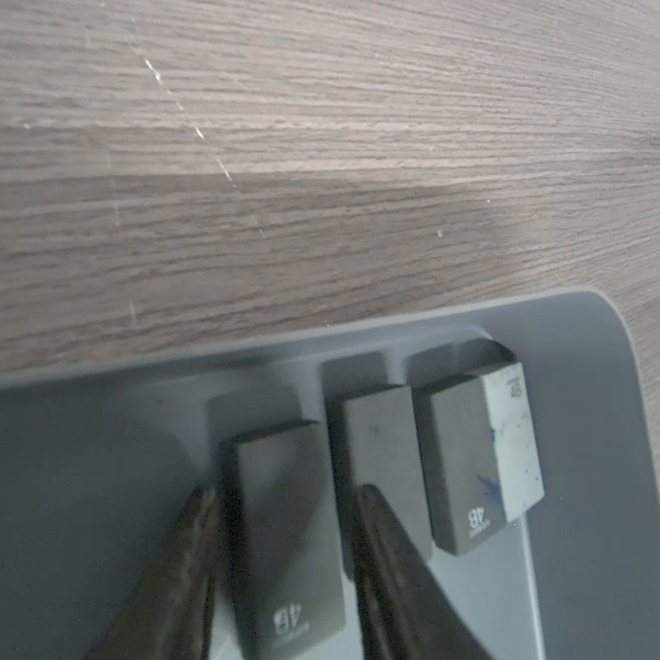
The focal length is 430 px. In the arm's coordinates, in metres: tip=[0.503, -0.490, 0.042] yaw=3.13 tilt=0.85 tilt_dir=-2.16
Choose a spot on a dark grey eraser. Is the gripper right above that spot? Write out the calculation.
Dark grey eraser: pixel (285, 540)
Spot straight below the gripper: (278, 513)
Error right in the image ≈ 0.000 m
Error up in the image ≈ -0.004 m
Image right, in the arm's axes = (cos(yaw), sin(yaw)) = (cos(3.13), sin(3.13)) = (-1.000, 0.012)
Image up, in the arm's axes = (-sin(yaw), cos(yaw)) = (-0.012, -1.000)
Move = error right × image right + error up × image up = 0.000 × (-1.000, 0.012) + (-0.004) × (-0.012, -1.000) = (0.000, 0.004) m
New position = tip + move = (0.503, -0.490) + (0.000, 0.004) = (0.503, -0.486) m
Distance to move = √(0.000² + 0.004²) = 0.004 m
Lined up (within 0.02 m)? 0.004 < 0.02, so yes
